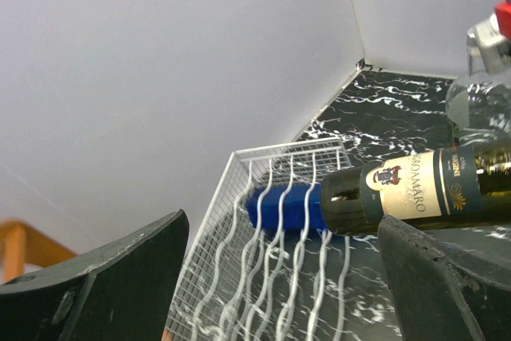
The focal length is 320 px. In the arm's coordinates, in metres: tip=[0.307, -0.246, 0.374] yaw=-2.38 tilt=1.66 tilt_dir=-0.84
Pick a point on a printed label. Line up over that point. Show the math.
Printed label: pixel (421, 185)
Where the gripper would land: below the image
Error right in the image ≈ 0.084 m
Error up in the image ≈ 0.102 m
Image right, in the arm's axes = (cos(yaw), sin(yaw)) = (cos(-2.38), sin(-2.38)) = (-0.724, -0.690)
Image up, in the arm's axes = (-sin(yaw), cos(yaw)) = (0.690, -0.724)
Move = error right × image right + error up × image up = 0.084 × (-0.724, -0.690) + 0.102 × (0.690, -0.724) = (0.010, -0.132) m
Target = tip + move = (0.307, -0.246) + (0.010, -0.132) = (0.317, -0.378) m
Length of the move = √(0.010² + (-0.132)²) = 0.132 m
Lined up to begin with (within 0.02 m)? 0.132 ≥ 0.02, so no
